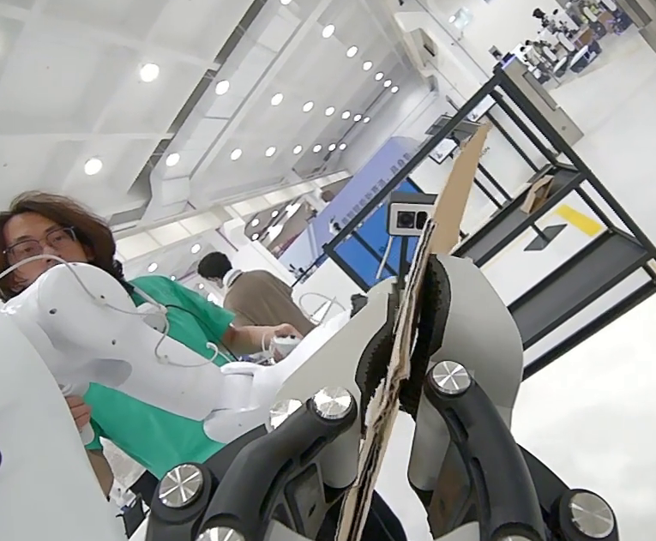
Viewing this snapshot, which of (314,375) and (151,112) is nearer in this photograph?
(314,375)

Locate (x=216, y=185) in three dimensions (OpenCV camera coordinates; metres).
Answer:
(-1.641, -1.116, 6.087)

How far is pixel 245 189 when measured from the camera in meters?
6.30

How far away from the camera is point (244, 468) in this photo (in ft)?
0.24

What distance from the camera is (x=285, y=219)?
19.181 feet

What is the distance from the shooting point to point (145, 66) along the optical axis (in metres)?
4.28

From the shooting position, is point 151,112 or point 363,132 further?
point 363,132

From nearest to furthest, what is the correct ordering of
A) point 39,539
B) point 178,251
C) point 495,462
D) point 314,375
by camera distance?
point 495,462
point 314,375
point 39,539
point 178,251

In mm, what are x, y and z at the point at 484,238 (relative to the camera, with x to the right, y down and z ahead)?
(541, -98, 1458)

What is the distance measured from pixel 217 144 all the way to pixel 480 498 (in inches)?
234.70

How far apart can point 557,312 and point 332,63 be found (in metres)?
5.57

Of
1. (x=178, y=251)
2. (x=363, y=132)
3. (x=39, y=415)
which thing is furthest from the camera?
(x=363, y=132)

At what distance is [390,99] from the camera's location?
6.12 m

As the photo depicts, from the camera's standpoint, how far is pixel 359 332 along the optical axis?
112 mm

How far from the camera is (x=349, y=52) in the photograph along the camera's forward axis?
5.99 meters

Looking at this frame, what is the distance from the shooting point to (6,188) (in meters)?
4.07

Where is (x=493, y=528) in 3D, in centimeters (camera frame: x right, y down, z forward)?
(2.5, 4.1, 5.9)

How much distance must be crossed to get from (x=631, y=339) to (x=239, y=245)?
213.62 inches

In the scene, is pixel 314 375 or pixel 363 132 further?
pixel 363 132

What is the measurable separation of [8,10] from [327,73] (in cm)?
373.7

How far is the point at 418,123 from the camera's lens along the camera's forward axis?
5880 mm

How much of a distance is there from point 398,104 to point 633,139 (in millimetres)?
3793

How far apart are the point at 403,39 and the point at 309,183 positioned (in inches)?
101.54
